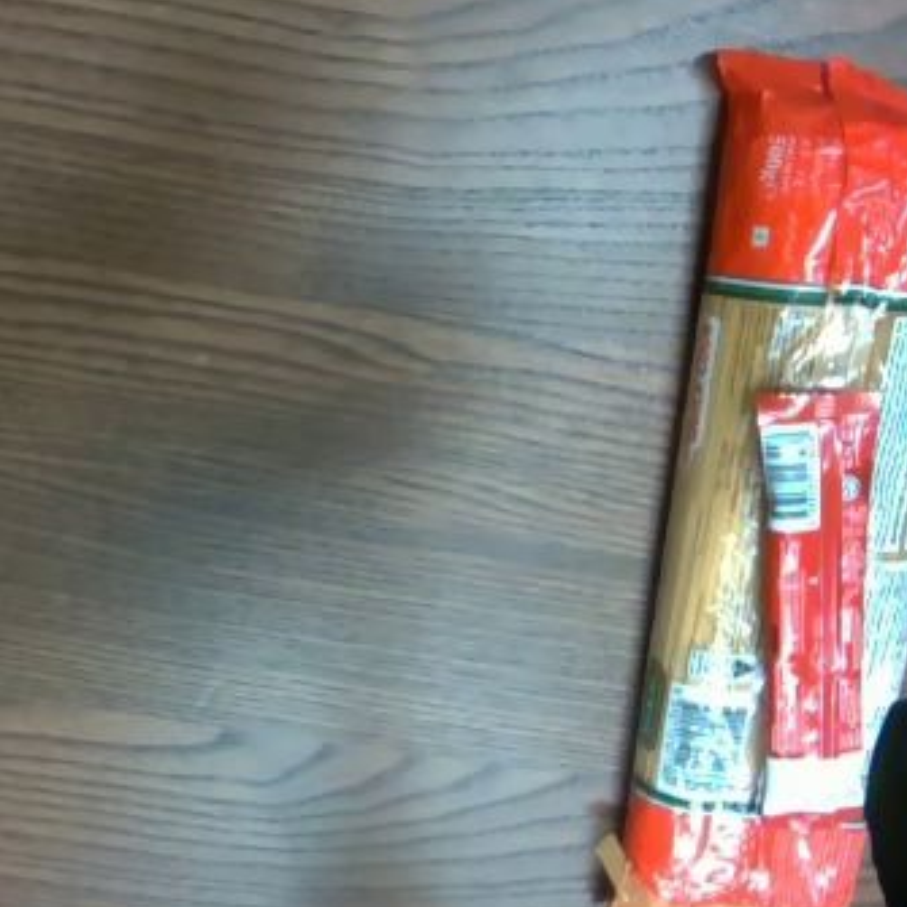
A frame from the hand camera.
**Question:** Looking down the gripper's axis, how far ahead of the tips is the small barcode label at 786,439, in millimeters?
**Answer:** 160

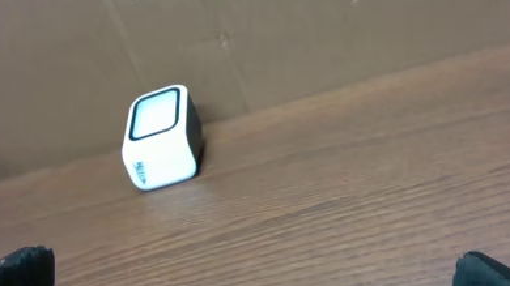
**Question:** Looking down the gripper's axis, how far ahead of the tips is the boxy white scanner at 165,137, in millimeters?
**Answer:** 393

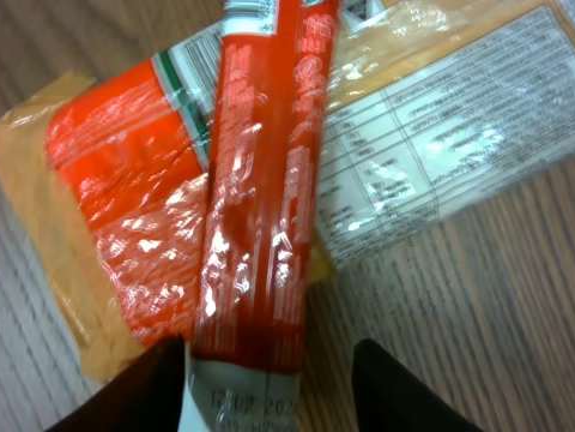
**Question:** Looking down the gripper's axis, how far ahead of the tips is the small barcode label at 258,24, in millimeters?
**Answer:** 34

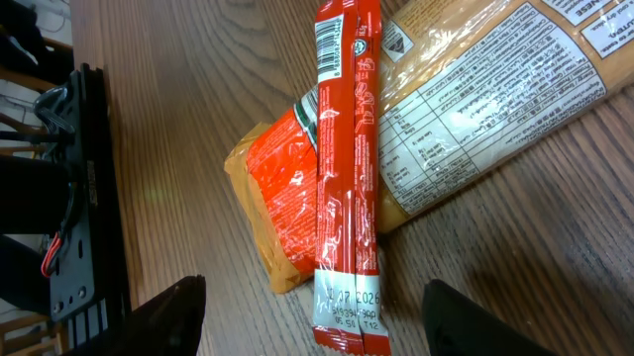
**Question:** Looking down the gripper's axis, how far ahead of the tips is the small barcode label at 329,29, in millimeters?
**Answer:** 88

